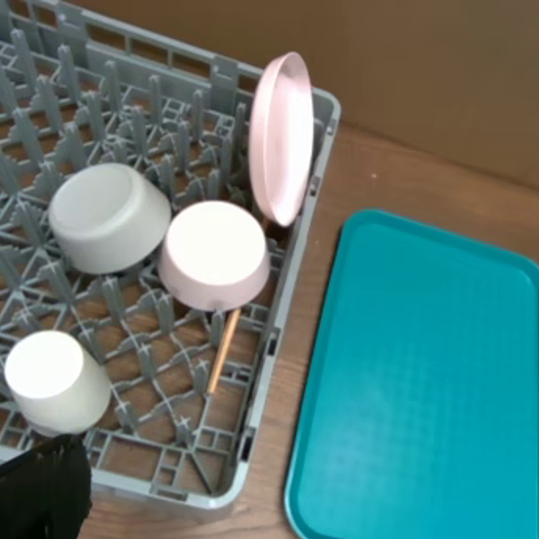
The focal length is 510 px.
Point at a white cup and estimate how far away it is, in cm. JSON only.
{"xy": [57, 378], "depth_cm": 39.4}
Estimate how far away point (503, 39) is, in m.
0.597
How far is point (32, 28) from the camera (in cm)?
61.8
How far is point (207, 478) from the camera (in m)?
0.481
